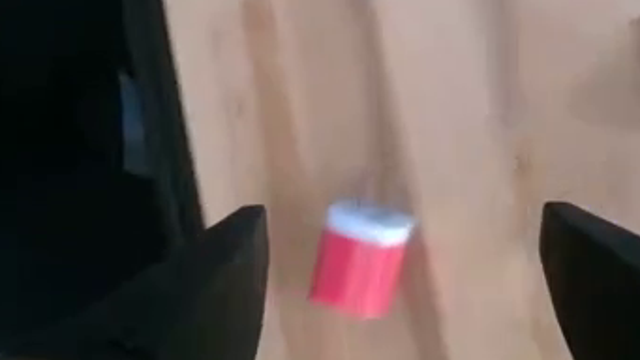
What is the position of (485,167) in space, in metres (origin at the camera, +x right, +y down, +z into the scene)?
(0.062, -0.005, 0.224)

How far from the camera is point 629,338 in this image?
3.09 inches

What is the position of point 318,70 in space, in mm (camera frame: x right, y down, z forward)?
(0, -45, 246)

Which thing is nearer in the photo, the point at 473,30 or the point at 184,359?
the point at 184,359

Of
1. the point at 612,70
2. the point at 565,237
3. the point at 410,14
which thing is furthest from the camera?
the point at 410,14

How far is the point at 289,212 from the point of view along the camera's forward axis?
0.842 feet

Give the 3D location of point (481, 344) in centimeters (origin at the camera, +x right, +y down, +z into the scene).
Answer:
(6.1, 6.1, 23.1)

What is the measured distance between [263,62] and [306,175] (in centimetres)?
5.1

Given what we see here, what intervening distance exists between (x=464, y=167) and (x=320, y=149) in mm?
59

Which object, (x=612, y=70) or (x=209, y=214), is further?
(x=209, y=214)

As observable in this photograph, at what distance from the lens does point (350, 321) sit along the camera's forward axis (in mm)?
251

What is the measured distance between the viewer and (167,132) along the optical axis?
0.276 metres

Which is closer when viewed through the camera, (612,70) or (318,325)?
(612,70)

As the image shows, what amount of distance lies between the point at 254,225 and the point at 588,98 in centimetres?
15.8

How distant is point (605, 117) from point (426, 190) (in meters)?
0.070

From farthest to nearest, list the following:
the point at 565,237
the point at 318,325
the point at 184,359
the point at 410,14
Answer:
the point at 318,325, the point at 410,14, the point at 565,237, the point at 184,359

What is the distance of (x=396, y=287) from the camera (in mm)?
242

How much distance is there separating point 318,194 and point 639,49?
132 mm

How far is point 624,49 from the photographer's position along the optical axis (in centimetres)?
20.2

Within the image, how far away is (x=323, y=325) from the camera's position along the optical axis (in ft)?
0.838

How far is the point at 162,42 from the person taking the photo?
274mm

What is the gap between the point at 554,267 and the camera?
0.326ft

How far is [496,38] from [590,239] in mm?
147
